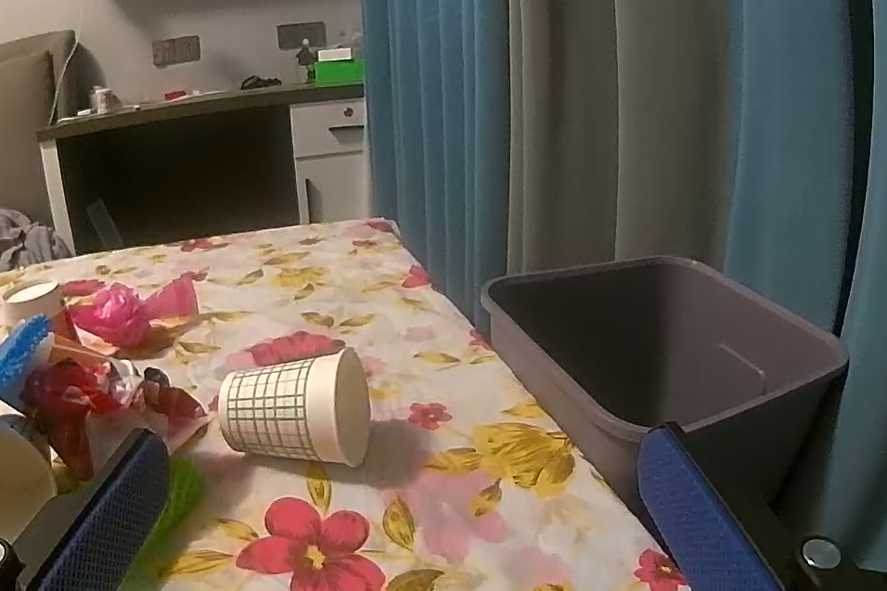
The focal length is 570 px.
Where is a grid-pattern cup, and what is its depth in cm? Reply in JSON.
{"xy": [302, 404], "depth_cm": 30.1}
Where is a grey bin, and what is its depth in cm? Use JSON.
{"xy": [661, 356], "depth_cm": 52.6}
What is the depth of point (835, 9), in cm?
28.2
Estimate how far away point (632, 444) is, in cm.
27.4
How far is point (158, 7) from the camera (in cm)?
174.7
